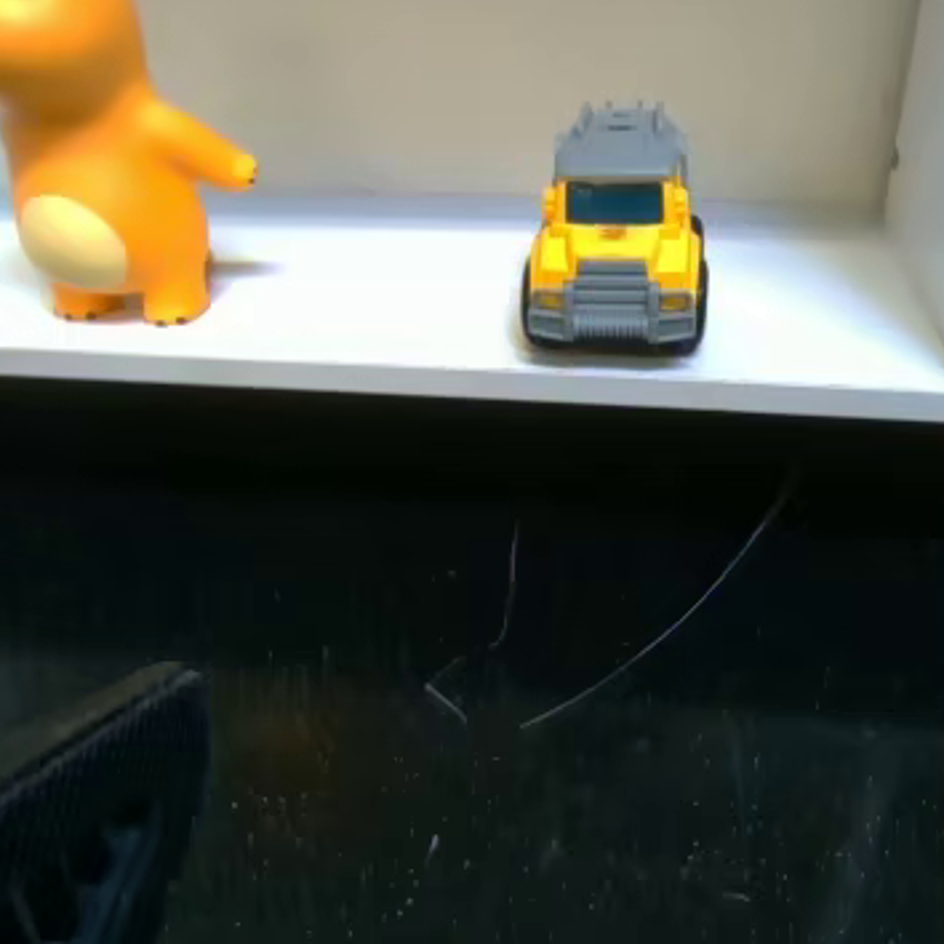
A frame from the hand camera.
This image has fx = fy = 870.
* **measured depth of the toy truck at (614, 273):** 27 centimetres
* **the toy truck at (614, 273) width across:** 5 centimetres
